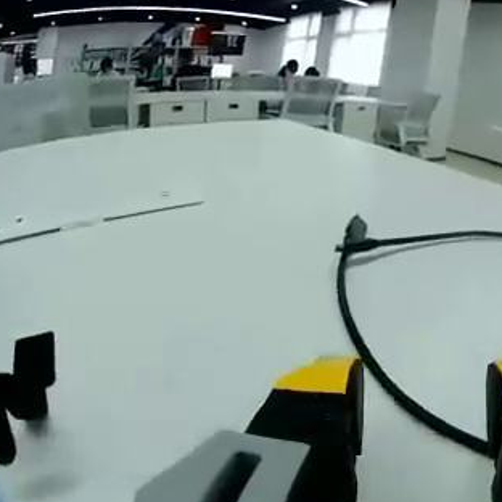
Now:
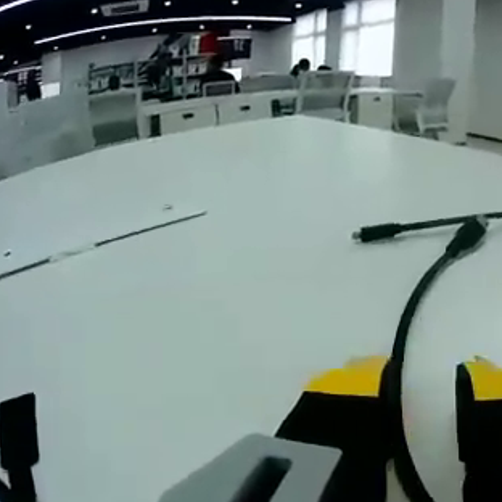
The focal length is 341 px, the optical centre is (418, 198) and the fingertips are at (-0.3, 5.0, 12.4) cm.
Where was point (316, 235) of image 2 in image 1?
[299, 238]
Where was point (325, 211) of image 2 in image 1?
[309, 216]
